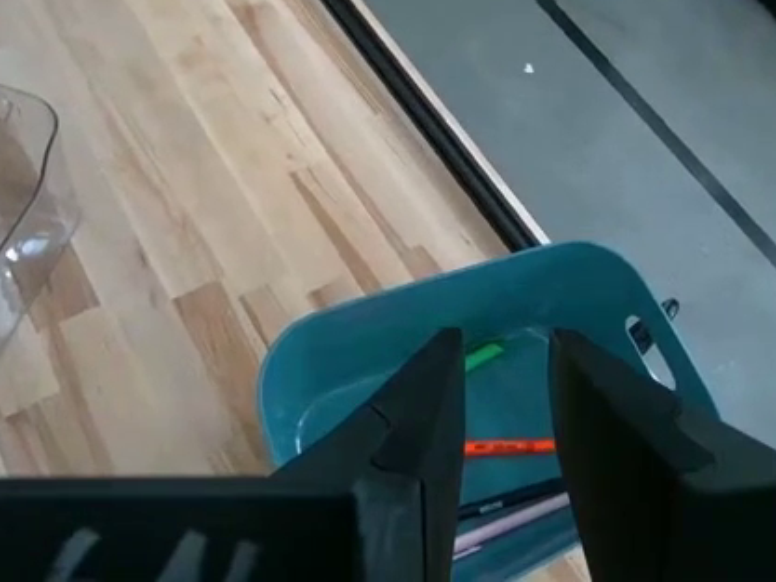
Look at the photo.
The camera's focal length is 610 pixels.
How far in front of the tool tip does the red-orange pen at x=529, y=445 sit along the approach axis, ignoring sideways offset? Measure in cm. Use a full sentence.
The approach-axis offset between the TCP and the red-orange pen at x=529, y=445 is 29.7 centimeters.
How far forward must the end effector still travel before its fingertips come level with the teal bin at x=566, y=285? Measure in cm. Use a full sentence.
Along where the gripper points, the separation between its tips and the teal bin at x=566, y=285 is 33.7 centimeters.
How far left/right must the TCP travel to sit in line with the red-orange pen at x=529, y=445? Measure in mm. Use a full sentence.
To line the gripper up with the red-orange pen at x=529, y=445, it needs to move 47 millimeters to the right.
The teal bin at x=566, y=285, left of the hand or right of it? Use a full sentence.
To reach the teal bin at x=566, y=285, the hand has to go right.
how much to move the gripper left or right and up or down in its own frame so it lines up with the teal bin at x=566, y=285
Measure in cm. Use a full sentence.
It's 7.5 centimeters to the right and 13.6 centimeters down in the gripper's frame.
